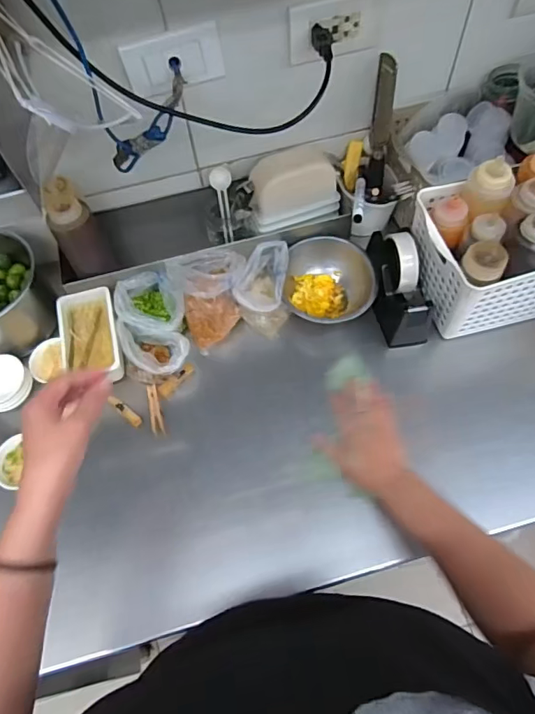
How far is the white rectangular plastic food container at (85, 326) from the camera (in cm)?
66.5
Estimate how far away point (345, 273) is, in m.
0.671
